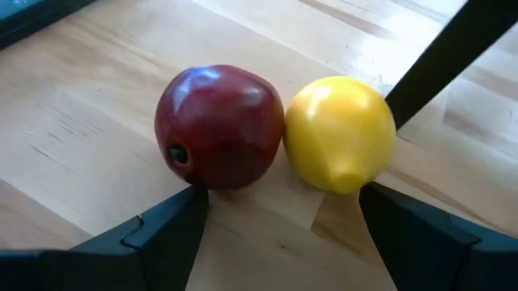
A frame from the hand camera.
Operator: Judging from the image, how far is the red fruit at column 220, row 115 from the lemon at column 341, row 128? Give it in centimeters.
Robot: approximately 4.1 cm
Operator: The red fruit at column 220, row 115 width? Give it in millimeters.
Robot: approximately 44 mm
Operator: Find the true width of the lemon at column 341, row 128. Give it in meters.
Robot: approximately 0.041 m
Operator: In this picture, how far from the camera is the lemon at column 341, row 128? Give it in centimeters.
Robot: approximately 9.0 cm
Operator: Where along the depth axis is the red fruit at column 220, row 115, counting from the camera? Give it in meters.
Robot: approximately 0.083 m
